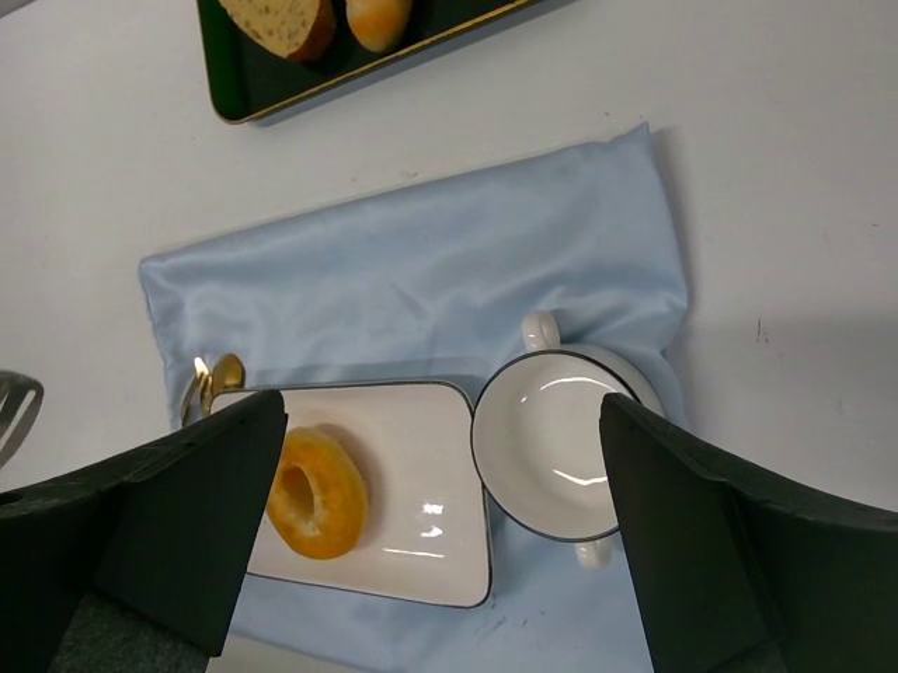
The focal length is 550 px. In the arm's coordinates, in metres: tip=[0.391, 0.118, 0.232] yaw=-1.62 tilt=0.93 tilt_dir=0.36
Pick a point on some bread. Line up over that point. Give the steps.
Bread: pixel (379, 21)
Spot straight below the gripper: (595, 358)
Offset right in the image ≈ -0.149 m
Offset up in the image ≈ 0.216 m
Image right, in the arm's axes = (cos(yaw), sin(yaw)) = (cos(-1.62), sin(-1.62)) = (-0.049, -0.999)
Image up, in the arm's axes = (-sin(yaw), cos(yaw)) = (0.999, -0.049)
Move = offset right × image right + offset up × image up = -0.149 × (-0.049, -0.999) + 0.216 × (0.999, -0.049) = (0.223, 0.138) m
New position = tip + move = (0.391, 0.118) + (0.223, 0.138) = (0.614, 0.256) m
Distance to move = √(0.223² + 0.138²) = 0.262 m
Already lined up (within 0.02 m)? 0.262 ≥ 0.02, so no
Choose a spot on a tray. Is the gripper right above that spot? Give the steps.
Tray: pixel (254, 83)
Spot straight below the gripper: (595, 358)
Offset right in the image ≈ -0.292 m
Offset up in the image ≈ 0.210 m
Image right, in the arm's axes = (cos(yaw), sin(yaw)) = (cos(-1.62), sin(-1.62)) = (-0.049, -0.999)
Image up, in the arm's axes = (-sin(yaw), cos(yaw)) = (0.999, -0.049)
Move = offset right × image right + offset up × image up = -0.292 × (-0.049, -0.999) + 0.210 × (0.999, -0.049) = (0.224, 0.281) m
New position = tip + move = (0.391, 0.118) + (0.224, 0.281) = (0.615, 0.399) m
Distance to move = √(0.224² + 0.281²) = 0.359 m
Lined up (within 0.02 m)? 0.359 ≥ 0.02, so no
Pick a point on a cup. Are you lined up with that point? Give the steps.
Cup: pixel (535, 433)
Spot straight below the gripper: (595, 358)
Offset right in the image ≈ -0.047 m
Offset up in the image ≈ -0.053 m
Image right, in the arm's axes = (cos(yaw), sin(yaw)) = (cos(-1.62), sin(-1.62)) = (-0.049, -0.999)
Image up, in the arm's axes = (-sin(yaw), cos(yaw)) = (0.999, -0.049)
Move = offset right × image right + offset up × image up = -0.047 × (-0.049, -0.999) + (-0.053) × (0.999, -0.049) = (-0.051, 0.050) m
New position = tip + move = (0.391, 0.118) + (-0.051, 0.050) = (0.340, 0.168) m
Distance to move = √((-0.051)² + 0.050²) = 0.071 m
Lined up (within 0.02 m)? 0.071 ≥ 0.02, so no
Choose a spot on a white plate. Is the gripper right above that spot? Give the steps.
White plate: pixel (423, 550)
Spot straight below the gripper: (595, 358)
Offset right in the image ≈ -0.127 m
Offset up in the image ≈ -0.143 m
Image right, in the arm's axes = (cos(yaw), sin(yaw)) = (cos(-1.62), sin(-1.62)) = (-0.049, -0.999)
Image up, in the arm's axes = (-sin(yaw), cos(yaw)) = (0.999, -0.049)
Move = offset right × image right + offset up × image up = -0.127 × (-0.049, -0.999) + (-0.143) × (0.999, -0.049) = (-0.137, 0.134) m
New position = tip + move = (0.391, 0.118) + (-0.137, 0.134) = (0.254, 0.252) m
Distance to move = √((-0.137)² + 0.134²) = 0.192 m
Lined up (within 0.02 m)? 0.192 ≥ 0.02, so no
